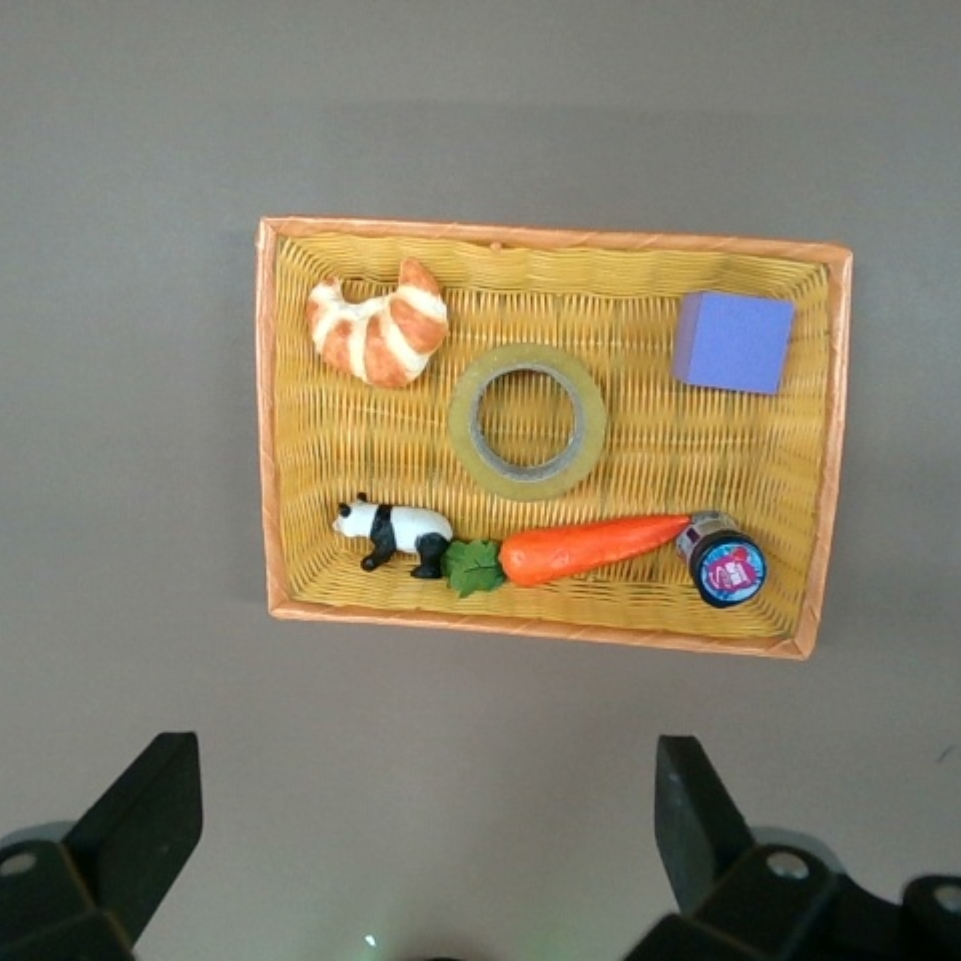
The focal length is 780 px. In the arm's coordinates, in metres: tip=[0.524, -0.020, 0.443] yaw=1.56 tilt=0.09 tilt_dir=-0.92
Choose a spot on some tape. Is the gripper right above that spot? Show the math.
Tape: pixel (503, 479)
Where the gripper would land: (504, 491)
Gap right in the image: about 0.000 m
Gap up in the image: about 0.009 m
Image right, in the arm's axes = (cos(yaw), sin(yaw)) = (cos(1.56), sin(1.56)) = (0.011, 1.000)
Image up, in the arm's axes = (-sin(yaw), cos(yaw)) = (-1.000, 0.011)
Move = gap right * image right + gap up * image up = 0.000 * (0.011, 1.000) + 0.009 * (-1.000, 0.011) = (-0.009, 0.000) m
New position = tip + move = (0.524, -0.020) + (-0.009, 0.000) = (0.515, -0.020) m
Distance to move = sqrt((-0.009)^2 + 0.000^2) = 0.009 m
Lined up (within 0.02 m)? 0.009 < 0.02, so yes
